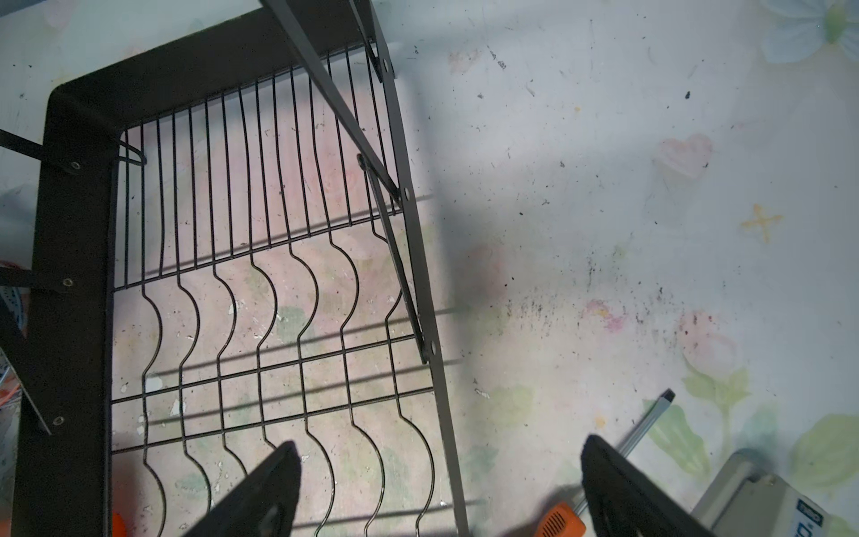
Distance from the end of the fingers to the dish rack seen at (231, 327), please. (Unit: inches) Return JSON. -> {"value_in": 9.8}
